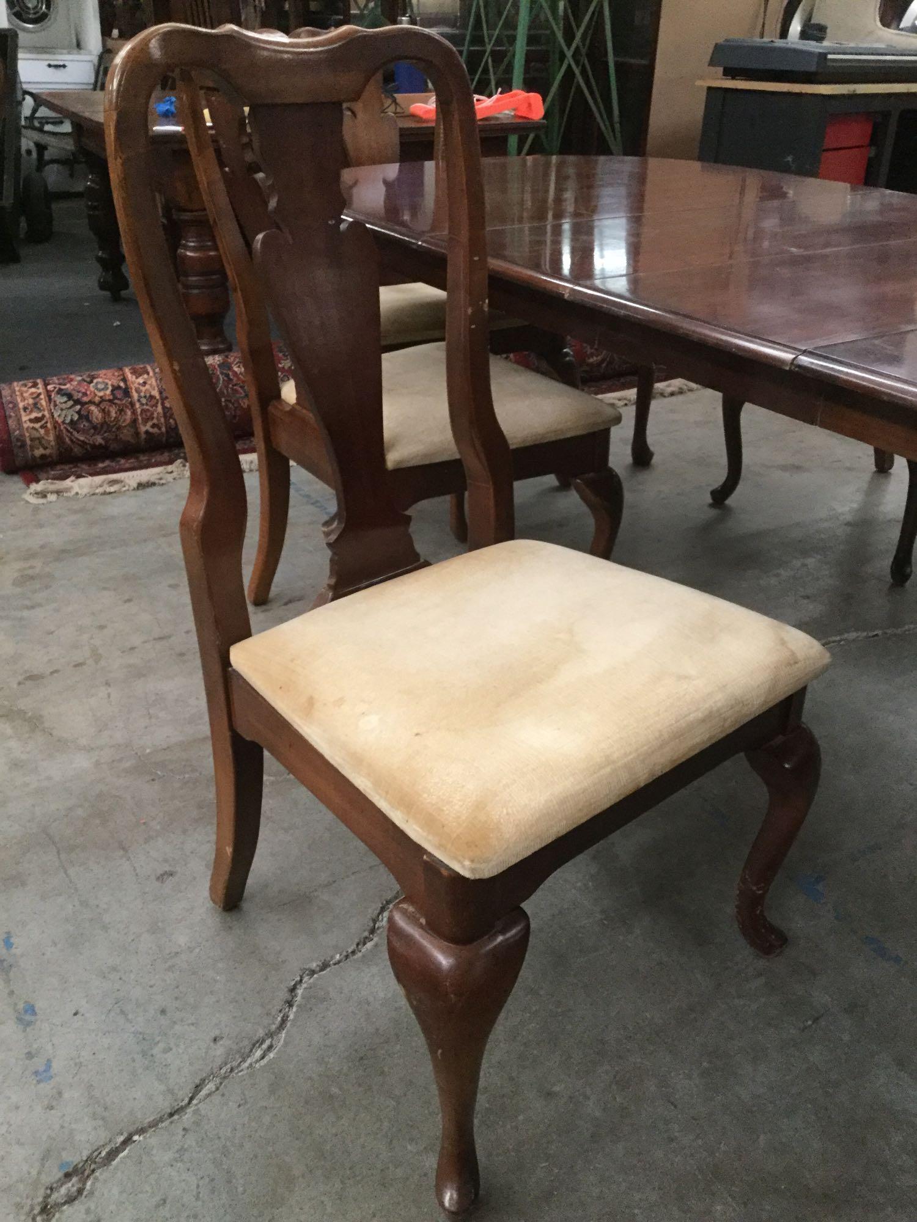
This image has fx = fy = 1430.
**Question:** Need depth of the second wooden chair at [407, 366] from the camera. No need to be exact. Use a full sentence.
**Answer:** The second wooden chair at [407, 366] sits 1.9 m from the camera.

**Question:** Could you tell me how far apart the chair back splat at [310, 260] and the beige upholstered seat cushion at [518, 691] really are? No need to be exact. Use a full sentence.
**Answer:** The estimated distance from the beige upholstered seat cushion at [518, 691] to the chair back splat at [310, 260] is 0.4 m.

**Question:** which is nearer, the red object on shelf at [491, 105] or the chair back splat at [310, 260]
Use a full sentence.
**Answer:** When the red object on shelf at [491, 105] and the chair back splat at [310, 260] are compared by distance to the camera, the closer is the chair back splat.

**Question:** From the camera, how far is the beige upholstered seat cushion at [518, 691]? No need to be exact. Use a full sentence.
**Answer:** The z-distance from the camera to the beige upholstered seat cushion at [518, 691] is 1.2 m.

